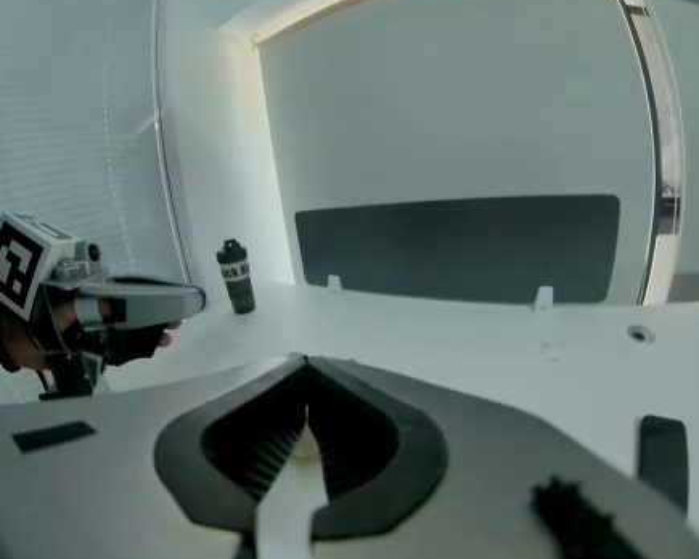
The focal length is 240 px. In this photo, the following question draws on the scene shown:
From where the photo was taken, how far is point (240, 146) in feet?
2.372

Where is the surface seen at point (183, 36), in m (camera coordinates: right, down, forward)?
(-0.521, -0.784, 0.431)

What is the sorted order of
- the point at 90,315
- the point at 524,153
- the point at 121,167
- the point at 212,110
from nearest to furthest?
the point at 90,315, the point at 121,167, the point at 524,153, the point at 212,110

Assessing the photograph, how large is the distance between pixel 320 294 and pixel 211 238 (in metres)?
0.397

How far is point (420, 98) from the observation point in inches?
22.85

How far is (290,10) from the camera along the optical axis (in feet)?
1.762

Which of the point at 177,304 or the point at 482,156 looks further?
the point at 482,156

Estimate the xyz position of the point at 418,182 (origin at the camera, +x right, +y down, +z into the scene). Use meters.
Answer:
(0.213, -0.283, 0.685)

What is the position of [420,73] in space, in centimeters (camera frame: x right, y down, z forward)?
(22.8, -57.9, 54.6)

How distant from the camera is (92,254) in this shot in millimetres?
152

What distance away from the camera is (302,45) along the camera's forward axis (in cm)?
61.1

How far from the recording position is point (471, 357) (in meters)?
0.430

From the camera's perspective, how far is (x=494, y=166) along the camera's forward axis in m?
0.587

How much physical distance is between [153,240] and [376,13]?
0.988m

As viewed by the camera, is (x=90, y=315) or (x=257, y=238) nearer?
(x=90, y=315)

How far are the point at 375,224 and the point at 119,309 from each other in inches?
21.44

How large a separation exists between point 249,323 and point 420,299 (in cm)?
45.0

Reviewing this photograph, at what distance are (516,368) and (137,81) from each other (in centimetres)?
112.8

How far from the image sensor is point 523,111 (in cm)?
49.7

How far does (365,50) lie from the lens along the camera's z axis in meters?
0.562

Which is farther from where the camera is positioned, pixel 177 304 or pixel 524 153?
pixel 524 153

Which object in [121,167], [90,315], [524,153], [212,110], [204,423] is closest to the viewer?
[204,423]

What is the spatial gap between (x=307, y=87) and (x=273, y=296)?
0.737 meters
